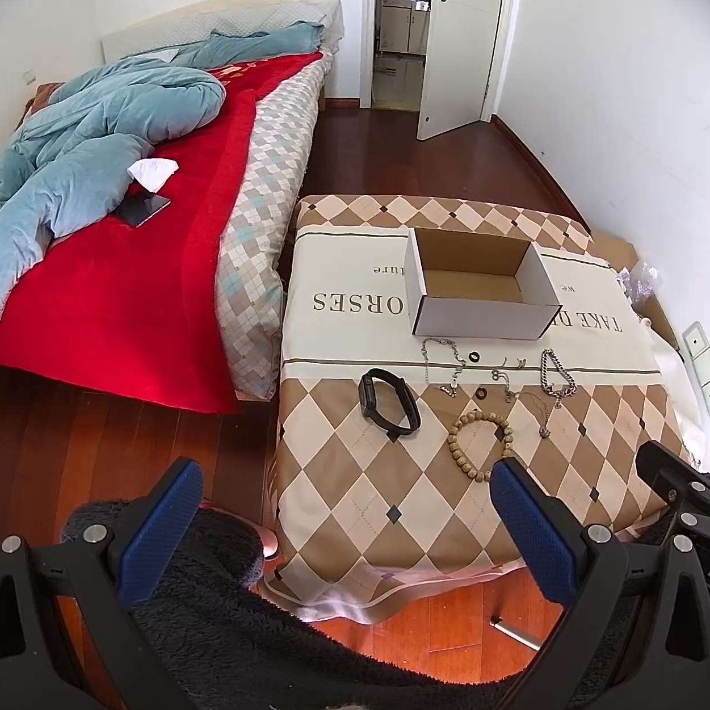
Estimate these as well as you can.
distance from camera to the box at (479,285) - 46 centimeters
the black smartwatch at (365,388) long side - 8 centimeters
deeper object, the black smartwatch at (365,388) vs the red blanket at (116,311) - The red blanket
